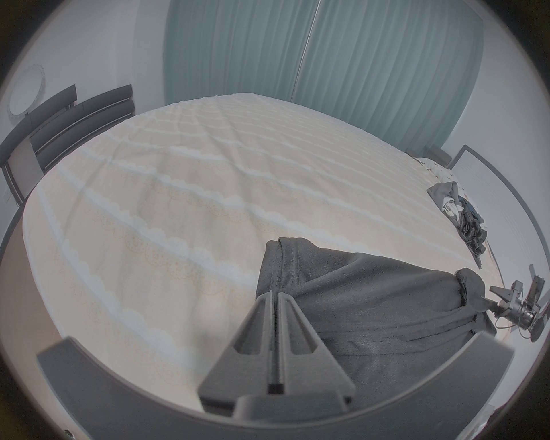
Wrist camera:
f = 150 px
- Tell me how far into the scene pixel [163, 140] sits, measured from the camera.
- 25.0 cm
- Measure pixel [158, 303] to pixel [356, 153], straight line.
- 57.9 cm
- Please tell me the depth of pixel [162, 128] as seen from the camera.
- 29.4 cm
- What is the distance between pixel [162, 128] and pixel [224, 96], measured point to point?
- 62.4 cm
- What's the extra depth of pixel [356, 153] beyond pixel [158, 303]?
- 34.2 cm
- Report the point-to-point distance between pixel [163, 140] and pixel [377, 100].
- 173.6 cm
